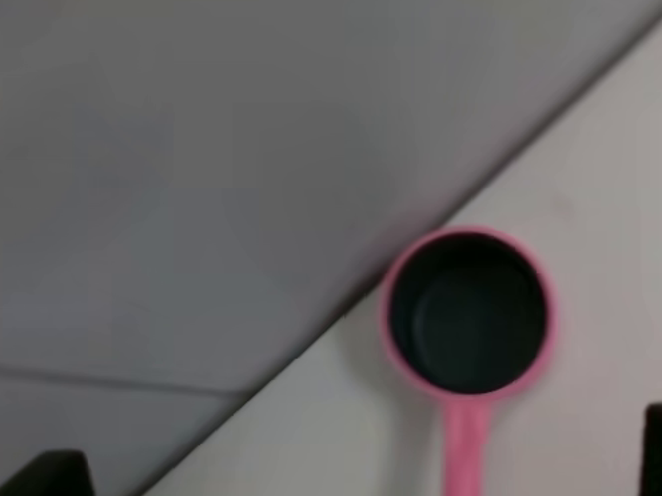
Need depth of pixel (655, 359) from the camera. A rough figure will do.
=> 0.42 m
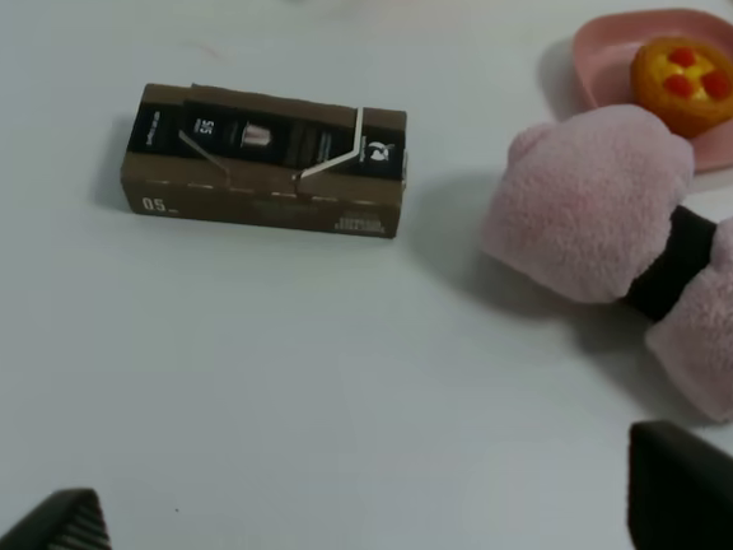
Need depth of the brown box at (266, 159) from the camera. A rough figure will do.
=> 0.43 m
